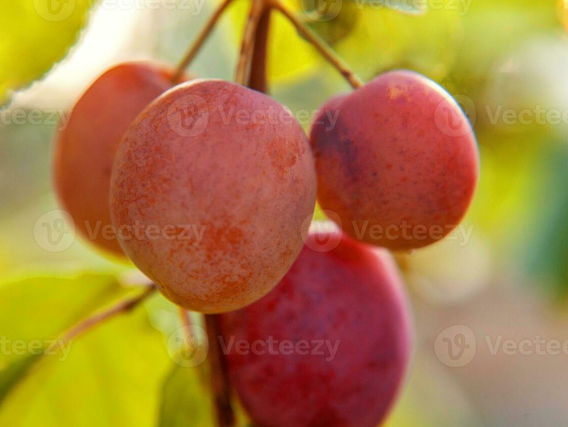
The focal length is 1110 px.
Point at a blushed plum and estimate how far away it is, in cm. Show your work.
Pixel: (212, 195)
Endpoints: (205, 312), (219, 81)
Apparent size = sqrt((219 - 205)^2 + (312 - 81)^2) = 231 px
Physical size ≈ 3.5 cm
Distance = focal length * physical size / apparent size = 1110 * 3.5 / 231 = 16.8 cm
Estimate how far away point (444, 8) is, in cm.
24.3
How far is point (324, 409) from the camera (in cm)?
21.6
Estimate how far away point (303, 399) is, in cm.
21.5
